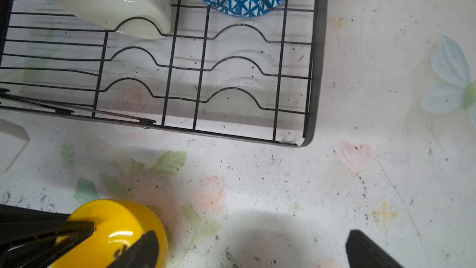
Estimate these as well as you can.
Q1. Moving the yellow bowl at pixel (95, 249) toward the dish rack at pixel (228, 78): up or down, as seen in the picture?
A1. up

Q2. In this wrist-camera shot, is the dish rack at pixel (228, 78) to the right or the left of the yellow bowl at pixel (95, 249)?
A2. right

